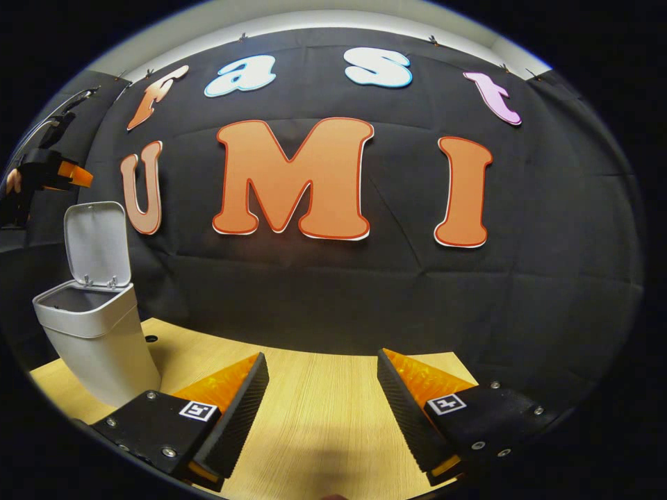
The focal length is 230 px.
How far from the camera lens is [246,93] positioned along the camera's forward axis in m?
0.399

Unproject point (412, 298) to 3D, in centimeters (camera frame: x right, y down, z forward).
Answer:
(19.3, 13.2, 50.4)

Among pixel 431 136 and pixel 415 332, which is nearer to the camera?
pixel 431 136

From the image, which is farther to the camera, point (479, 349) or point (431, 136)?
point (479, 349)

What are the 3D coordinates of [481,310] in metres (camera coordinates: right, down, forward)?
(0.426, 0.187, 0.511)

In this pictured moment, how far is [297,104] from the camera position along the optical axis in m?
0.400

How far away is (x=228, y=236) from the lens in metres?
0.471

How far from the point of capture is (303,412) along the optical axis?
0.330m

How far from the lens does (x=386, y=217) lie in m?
0.449

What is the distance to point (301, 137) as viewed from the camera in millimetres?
412

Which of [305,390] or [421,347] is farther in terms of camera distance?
[421,347]

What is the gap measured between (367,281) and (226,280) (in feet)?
1.124

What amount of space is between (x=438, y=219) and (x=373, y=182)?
0.168 meters

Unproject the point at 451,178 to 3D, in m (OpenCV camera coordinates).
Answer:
(0.265, -0.181, 0.423)

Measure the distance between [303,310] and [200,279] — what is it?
0.959 ft

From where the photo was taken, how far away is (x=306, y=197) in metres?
0.440

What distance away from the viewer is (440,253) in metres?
0.469

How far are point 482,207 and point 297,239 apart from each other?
444 mm

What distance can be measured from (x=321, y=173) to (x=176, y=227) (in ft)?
1.300

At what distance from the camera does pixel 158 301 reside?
547 millimetres

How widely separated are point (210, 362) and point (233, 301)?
0.205 meters
